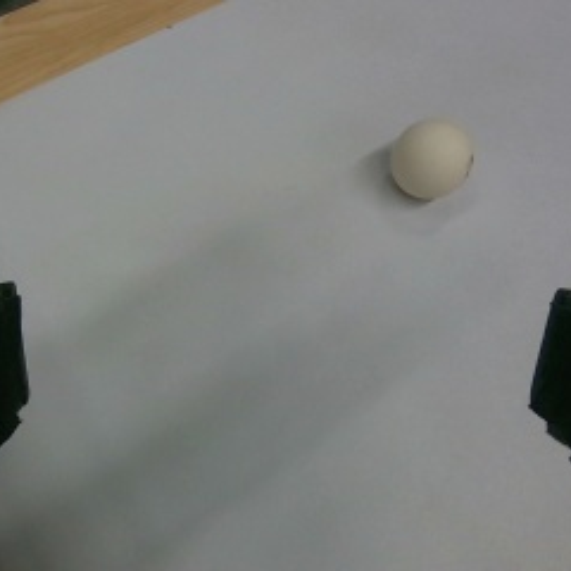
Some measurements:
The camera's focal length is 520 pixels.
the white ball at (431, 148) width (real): 3.8 cm
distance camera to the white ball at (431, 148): 24.9 cm
